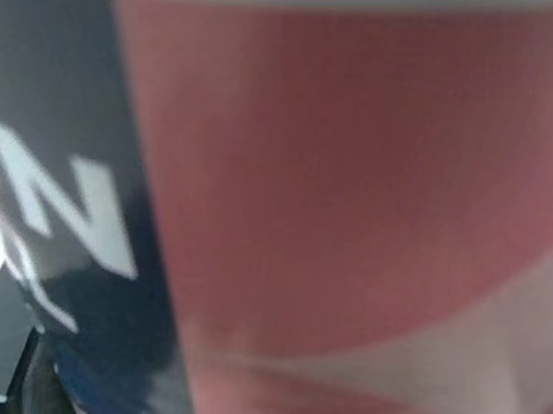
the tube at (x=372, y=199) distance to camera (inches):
2
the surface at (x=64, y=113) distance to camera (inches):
2
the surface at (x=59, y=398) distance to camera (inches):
3
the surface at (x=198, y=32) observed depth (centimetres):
4
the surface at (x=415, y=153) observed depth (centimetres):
4
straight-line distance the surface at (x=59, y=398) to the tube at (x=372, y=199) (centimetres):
4
